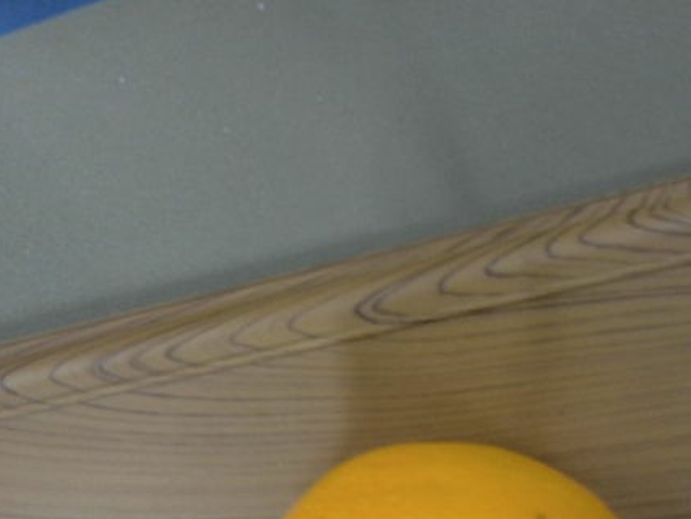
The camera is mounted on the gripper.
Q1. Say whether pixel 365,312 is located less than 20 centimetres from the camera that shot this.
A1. Yep.

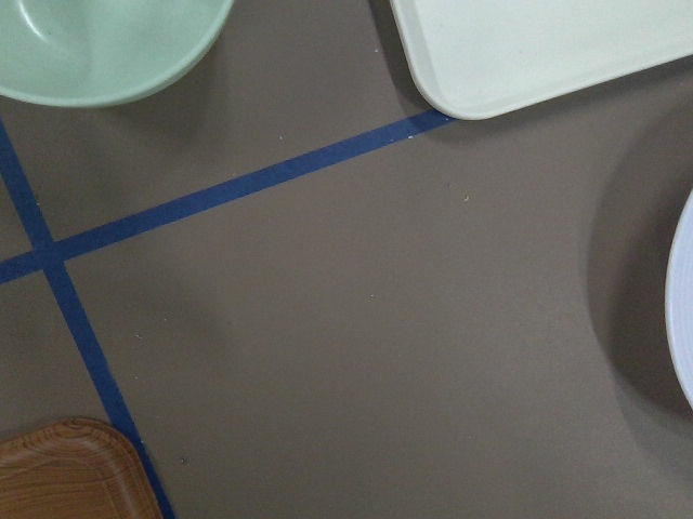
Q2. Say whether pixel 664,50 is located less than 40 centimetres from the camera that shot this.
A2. Yep.

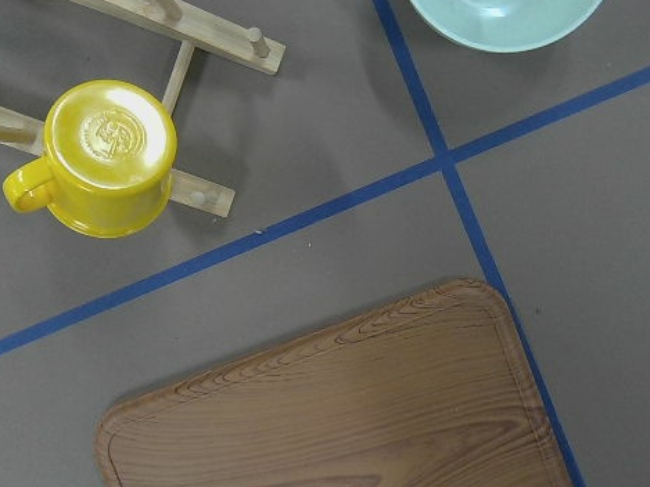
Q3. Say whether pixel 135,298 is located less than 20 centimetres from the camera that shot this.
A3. Nope.

